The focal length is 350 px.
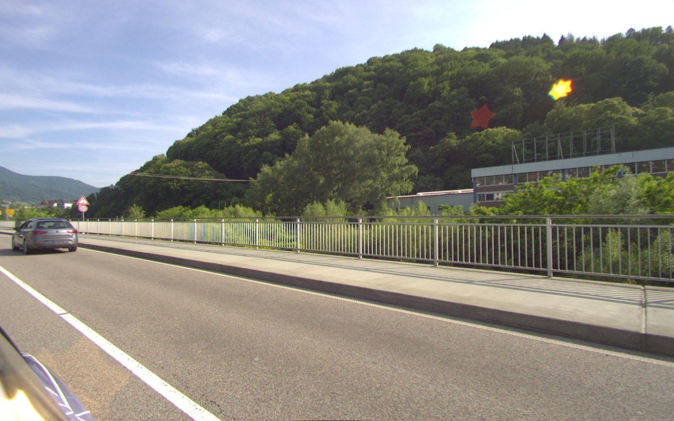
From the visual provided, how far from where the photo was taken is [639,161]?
42.3 metres

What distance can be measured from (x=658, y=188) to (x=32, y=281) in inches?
1351

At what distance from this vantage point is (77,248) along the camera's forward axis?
1368 cm

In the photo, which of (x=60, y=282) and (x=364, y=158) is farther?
(x=364, y=158)

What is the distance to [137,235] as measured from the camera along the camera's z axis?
2093 cm

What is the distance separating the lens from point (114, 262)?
11904mm

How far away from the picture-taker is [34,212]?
147 feet

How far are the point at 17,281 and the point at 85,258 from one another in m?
5.44

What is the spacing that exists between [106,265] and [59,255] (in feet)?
17.0

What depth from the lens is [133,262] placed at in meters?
11.7

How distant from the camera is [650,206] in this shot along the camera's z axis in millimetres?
24706

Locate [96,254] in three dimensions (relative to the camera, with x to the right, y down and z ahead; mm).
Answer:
(-10004, 1848, 14869)

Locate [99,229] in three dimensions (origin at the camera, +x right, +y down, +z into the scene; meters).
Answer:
(-16.87, 1.40, 25.43)

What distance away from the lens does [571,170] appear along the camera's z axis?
47381 millimetres

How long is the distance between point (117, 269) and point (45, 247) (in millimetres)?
5375

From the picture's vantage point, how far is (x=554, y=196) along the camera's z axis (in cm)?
3166

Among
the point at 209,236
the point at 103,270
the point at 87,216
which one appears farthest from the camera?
the point at 87,216

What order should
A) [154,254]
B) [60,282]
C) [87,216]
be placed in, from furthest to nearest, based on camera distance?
1. [87,216]
2. [154,254]
3. [60,282]

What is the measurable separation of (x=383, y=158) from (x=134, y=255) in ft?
226

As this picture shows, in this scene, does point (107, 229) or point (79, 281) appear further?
point (107, 229)

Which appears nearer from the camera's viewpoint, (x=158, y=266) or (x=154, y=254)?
(x=158, y=266)

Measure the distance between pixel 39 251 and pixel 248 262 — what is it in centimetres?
915

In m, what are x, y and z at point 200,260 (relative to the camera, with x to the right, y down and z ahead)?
(-3.97, 1.49, 10.57)
